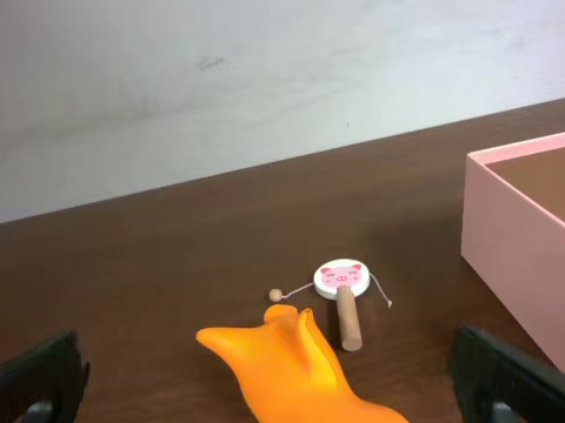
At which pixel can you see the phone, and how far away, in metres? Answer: I don't see any phone in this image.
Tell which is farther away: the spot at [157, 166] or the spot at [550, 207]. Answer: The spot at [157, 166].
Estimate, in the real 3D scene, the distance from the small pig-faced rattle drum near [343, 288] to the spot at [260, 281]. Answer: 0.088 meters.
